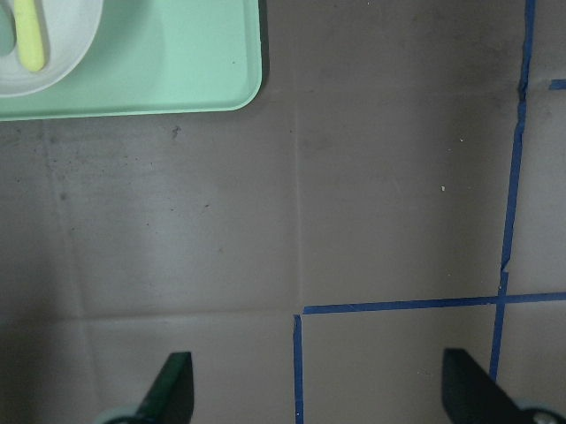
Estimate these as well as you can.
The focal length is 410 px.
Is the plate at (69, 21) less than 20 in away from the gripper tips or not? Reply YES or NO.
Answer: YES.
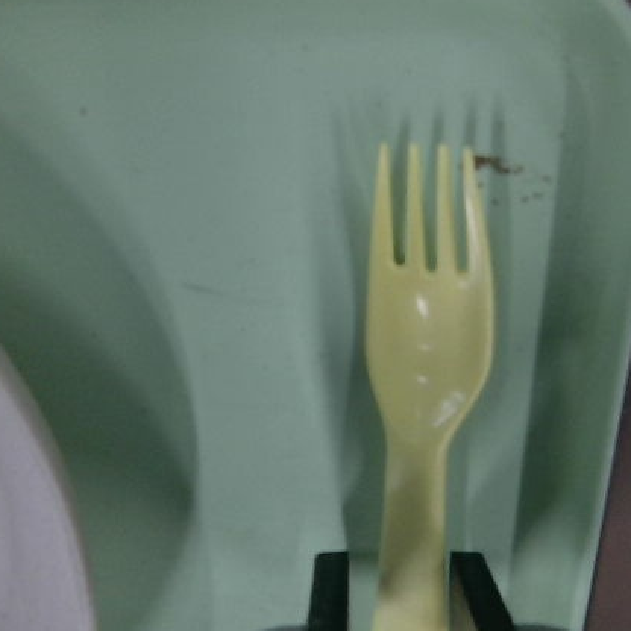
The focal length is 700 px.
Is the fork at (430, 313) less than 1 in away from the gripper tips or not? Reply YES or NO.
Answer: NO.
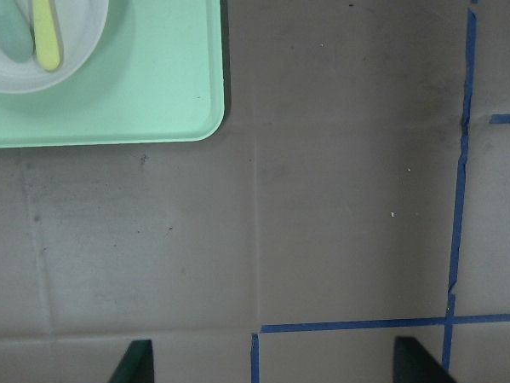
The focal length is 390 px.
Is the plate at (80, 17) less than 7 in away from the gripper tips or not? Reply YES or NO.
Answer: NO.
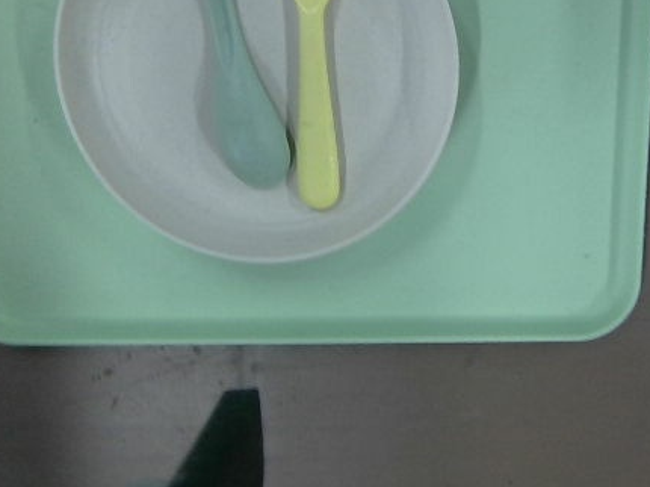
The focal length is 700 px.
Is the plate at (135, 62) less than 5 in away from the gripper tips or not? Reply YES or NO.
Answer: NO.
